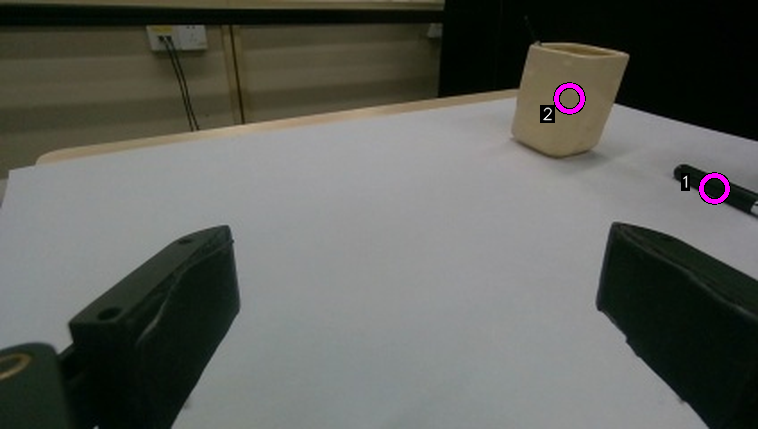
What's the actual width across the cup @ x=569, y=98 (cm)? about 9.9 cm
